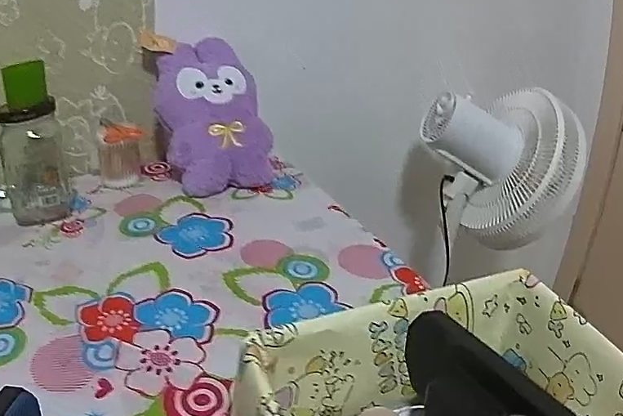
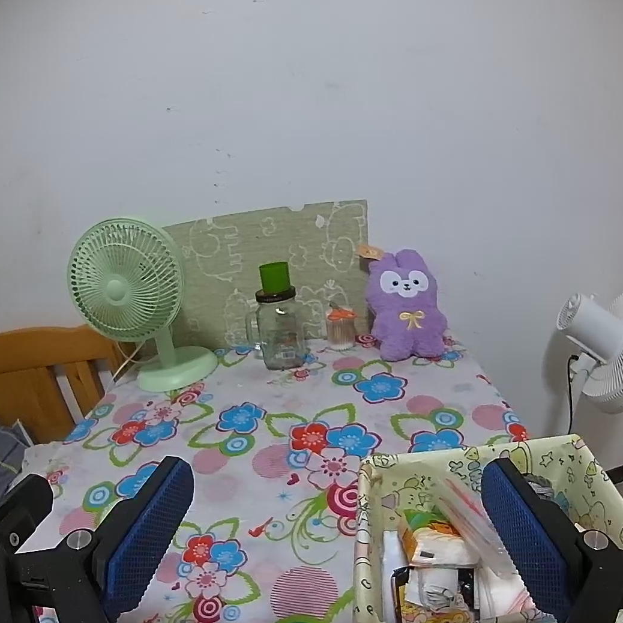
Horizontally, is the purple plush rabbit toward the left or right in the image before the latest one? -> Left
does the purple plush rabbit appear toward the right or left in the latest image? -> Right
